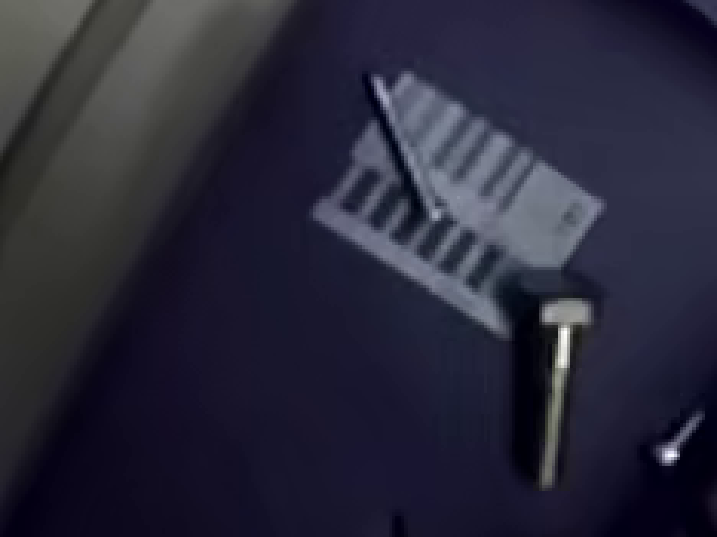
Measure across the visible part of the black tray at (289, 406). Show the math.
Actual span ~ 12.6 cm
Edges: (196, 187), (680, 505)
Span in the image = sqrt((680 - 196)**2 + (505 - 187)**2) = 579 px
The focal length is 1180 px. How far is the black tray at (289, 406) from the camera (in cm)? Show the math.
Distance from the camera = focal length * actual span / span in the image = 1180 * 12.6 / 579 = 25.7 cm
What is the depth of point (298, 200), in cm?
23.6
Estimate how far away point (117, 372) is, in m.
0.252
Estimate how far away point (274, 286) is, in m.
0.243
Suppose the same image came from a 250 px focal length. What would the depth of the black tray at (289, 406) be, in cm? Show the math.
Distance from the camera = focal length * actual span / span in the image = 250 * 12.6 / 579 = 5.4 cm
